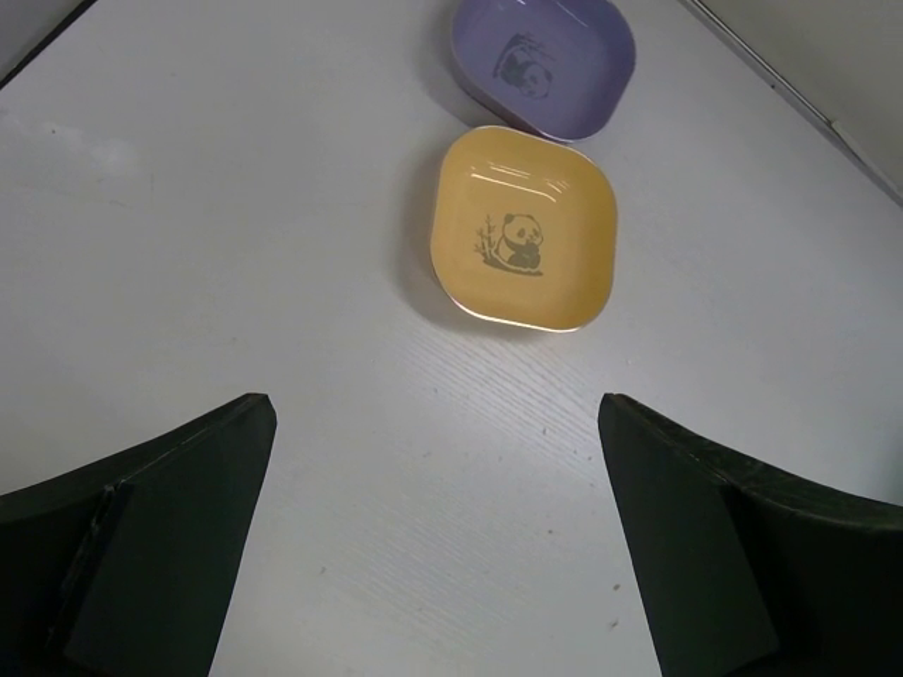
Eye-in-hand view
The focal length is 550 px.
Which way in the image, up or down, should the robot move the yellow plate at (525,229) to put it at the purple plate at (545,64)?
Up.
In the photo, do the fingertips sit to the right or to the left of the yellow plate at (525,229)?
Left.
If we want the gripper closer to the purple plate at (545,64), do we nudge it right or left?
Right.
